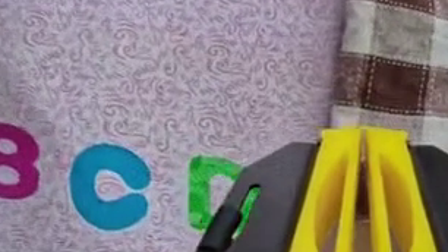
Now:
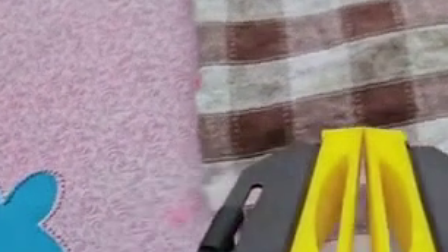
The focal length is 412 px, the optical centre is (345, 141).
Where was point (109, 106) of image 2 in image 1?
out of view
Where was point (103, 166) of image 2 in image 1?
out of view
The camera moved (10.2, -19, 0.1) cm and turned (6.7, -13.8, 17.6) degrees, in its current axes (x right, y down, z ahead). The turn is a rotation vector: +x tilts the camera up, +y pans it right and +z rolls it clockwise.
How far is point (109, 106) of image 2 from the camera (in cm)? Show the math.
In image 1: out of view, so can't triangulate
Depth by eye ≈ 26.7 cm
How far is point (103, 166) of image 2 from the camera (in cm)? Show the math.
In image 1: out of view, so can't triangulate
Depth by eye ≈ 26.3 cm
